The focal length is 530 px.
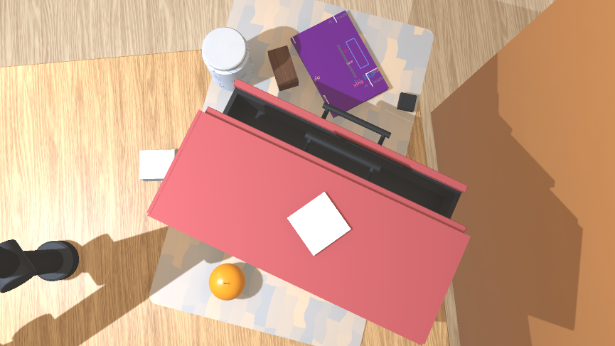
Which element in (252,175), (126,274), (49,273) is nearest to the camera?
(252,175)

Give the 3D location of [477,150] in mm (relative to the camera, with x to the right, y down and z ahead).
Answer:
(485, -65, 1500)

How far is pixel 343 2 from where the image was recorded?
1.983m

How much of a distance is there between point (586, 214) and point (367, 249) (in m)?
0.482

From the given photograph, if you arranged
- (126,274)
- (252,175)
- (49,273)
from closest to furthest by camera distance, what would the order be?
(252,175)
(49,273)
(126,274)

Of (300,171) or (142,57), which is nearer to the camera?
(300,171)

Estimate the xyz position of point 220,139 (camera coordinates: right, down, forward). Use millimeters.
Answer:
(-127, -49, 770)

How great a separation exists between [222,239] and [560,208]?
2.321 ft

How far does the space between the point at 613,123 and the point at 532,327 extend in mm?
587

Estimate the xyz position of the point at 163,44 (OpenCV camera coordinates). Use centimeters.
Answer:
(-53.5, -47.7, 194.9)

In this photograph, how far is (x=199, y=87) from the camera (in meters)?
1.044

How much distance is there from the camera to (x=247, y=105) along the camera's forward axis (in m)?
0.944

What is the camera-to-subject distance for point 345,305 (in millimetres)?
746

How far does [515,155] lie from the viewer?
1250mm

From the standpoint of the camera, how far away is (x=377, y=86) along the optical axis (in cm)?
103.7

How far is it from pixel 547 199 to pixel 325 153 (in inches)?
20.32

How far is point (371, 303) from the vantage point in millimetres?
747

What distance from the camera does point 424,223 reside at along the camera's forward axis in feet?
2.500

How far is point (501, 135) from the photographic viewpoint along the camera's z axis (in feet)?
4.336

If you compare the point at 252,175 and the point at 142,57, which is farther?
the point at 142,57

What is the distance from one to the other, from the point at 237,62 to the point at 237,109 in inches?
3.29

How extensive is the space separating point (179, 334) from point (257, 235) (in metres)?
0.359
